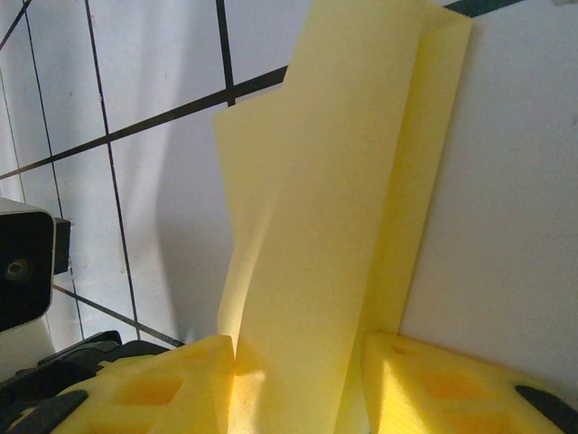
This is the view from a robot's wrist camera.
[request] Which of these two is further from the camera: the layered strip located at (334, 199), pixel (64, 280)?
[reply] It would be pixel (64, 280).
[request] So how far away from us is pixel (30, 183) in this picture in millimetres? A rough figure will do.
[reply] 297 mm or so.
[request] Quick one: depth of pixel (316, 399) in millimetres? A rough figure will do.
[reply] 91 mm from the camera.
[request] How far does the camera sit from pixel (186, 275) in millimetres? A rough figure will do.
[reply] 151 mm from the camera.
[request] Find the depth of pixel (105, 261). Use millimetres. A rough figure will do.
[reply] It's about 211 mm away.
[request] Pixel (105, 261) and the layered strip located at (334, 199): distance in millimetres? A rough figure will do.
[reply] It's about 177 mm.
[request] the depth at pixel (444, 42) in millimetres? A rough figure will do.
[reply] The depth is 70 mm.
